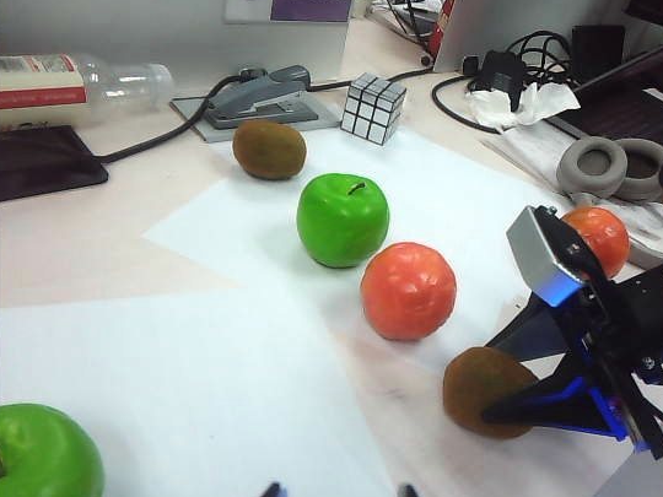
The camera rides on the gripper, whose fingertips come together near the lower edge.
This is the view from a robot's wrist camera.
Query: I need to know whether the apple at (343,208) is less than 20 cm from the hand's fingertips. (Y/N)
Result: N
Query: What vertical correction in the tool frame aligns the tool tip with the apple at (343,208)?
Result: down 9.5 cm
